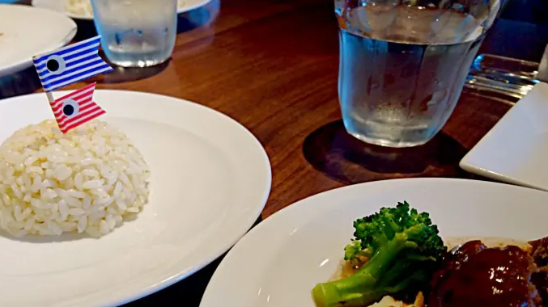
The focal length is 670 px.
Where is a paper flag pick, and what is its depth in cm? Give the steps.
Pixel: (70, 65)
Opposite edges: (38, 74), (99, 56)
Apparent span = √((99 − 38)² + (74 − 56)²) = 64 px
Actual span ≈ 3.5 cm
Depth = focal length × actual span ÷ apparent span = 670 × 3.5 ÷ 64 = 36.6 cm
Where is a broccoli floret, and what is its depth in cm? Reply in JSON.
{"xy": [385, 257], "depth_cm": 29.5}
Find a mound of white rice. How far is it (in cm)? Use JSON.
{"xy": [65, 181], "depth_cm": 35.4}
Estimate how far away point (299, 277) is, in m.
0.291
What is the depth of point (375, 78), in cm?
40.5
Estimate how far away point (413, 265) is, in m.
0.297
